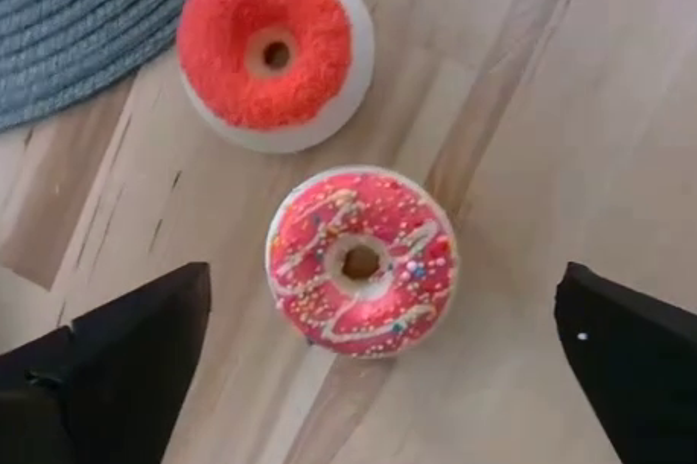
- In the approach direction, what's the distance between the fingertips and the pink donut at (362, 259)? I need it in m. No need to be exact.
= 0.02
